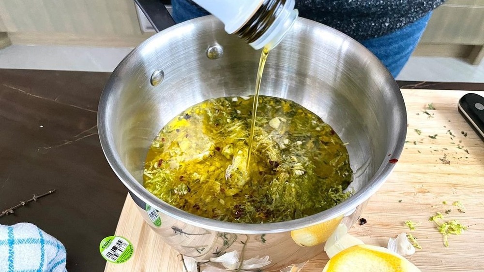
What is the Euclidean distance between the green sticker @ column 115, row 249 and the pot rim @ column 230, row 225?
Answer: 152 mm.
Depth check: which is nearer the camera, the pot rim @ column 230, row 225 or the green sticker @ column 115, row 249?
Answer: The pot rim.
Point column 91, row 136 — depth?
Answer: 549 mm.
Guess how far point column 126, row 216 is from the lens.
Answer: 443 mm.
